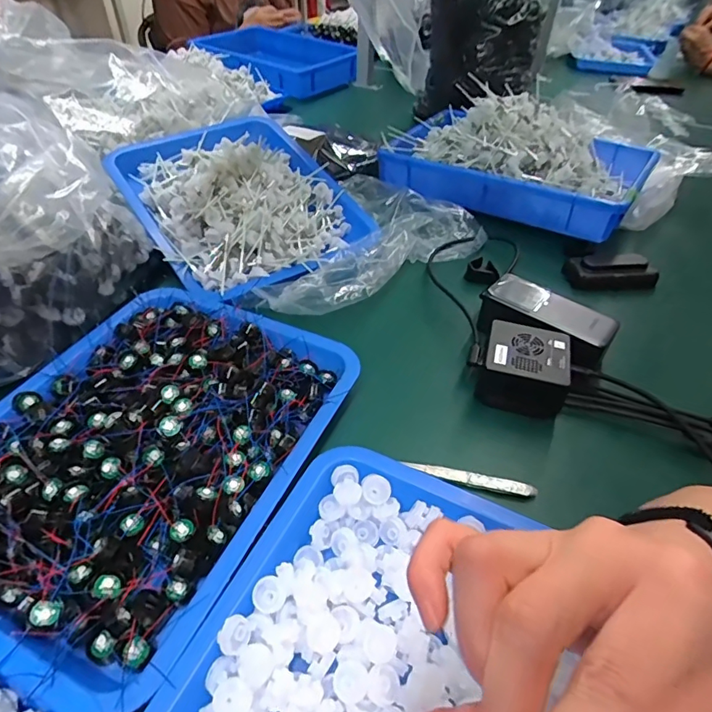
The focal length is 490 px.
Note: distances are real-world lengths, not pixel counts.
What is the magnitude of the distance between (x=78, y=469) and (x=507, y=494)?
0.335 metres

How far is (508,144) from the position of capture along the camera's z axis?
689mm

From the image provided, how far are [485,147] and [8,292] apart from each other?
608 millimetres

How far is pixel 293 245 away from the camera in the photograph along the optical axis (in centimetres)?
58.5

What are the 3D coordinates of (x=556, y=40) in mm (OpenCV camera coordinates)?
(597, -942, 1453)

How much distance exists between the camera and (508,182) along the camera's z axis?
659 millimetres

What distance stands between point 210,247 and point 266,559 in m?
0.364

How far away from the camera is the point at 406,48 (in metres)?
0.466

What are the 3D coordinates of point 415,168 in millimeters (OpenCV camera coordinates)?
(88, -275, 716)

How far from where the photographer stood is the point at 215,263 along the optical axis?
0.545 metres

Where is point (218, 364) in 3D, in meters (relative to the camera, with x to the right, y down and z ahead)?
(-0.120, 0.007, 0.423)

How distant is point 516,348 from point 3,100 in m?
0.589

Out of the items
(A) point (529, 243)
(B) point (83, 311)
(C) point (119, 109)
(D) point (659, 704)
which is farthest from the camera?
(C) point (119, 109)

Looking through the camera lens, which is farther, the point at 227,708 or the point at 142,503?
the point at 142,503

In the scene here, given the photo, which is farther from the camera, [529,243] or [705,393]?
[529,243]

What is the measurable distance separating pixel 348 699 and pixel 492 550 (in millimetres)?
199

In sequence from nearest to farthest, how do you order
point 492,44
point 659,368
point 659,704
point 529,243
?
point 659,704 < point 659,368 < point 529,243 < point 492,44

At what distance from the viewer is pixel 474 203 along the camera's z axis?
2.340 ft

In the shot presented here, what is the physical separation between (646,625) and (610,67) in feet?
6.583

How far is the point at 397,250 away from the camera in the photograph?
1.920 feet

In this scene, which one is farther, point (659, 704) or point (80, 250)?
point (80, 250)

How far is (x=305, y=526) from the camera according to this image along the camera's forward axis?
35.7cm

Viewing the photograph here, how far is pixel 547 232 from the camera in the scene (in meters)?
0.682
